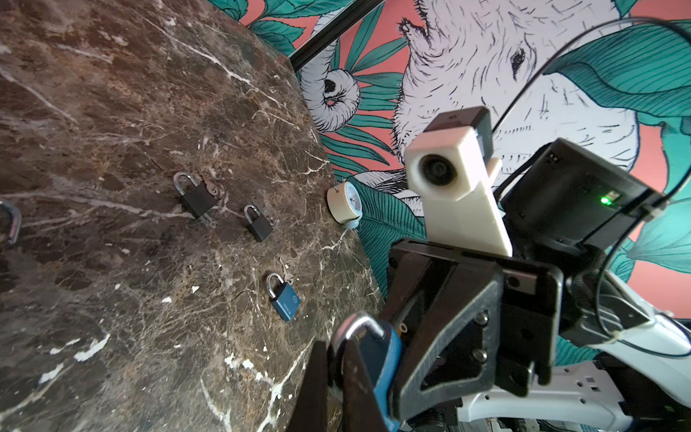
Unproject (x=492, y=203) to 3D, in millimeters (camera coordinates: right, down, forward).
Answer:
(81, -7, 142)

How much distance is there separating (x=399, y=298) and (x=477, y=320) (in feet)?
0.137

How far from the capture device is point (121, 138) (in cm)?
24.0

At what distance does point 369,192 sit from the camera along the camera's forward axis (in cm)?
73.2

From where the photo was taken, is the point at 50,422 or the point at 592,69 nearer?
the point at 50,422

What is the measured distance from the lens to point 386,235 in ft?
2.394

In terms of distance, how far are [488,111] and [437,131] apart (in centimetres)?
2.9

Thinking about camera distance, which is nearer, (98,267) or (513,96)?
(98,267)

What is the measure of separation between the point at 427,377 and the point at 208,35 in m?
0.538

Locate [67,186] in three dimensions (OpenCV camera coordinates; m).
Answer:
(-0.226, -0.022, 0.192)

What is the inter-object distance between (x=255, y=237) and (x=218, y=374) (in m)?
0.156

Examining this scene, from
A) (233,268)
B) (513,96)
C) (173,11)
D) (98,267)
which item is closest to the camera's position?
(98,267)

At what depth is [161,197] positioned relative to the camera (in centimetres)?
25.6

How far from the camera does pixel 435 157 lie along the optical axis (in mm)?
132

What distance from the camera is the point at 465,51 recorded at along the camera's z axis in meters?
0.598

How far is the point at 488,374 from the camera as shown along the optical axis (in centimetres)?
14.5

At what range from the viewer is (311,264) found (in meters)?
0.449

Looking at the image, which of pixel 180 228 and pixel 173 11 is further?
pixel 173 11

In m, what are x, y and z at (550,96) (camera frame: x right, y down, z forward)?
(0.436, -0.238, 0.550)

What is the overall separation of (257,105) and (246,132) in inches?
3.31

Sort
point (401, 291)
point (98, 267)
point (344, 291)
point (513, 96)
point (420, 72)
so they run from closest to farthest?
point (401, 291) < point (98, 267) < point (344, 291) < point (513, 96) < point (420, 72)

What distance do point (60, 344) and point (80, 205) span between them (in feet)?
0.325

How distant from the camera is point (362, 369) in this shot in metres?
0.079
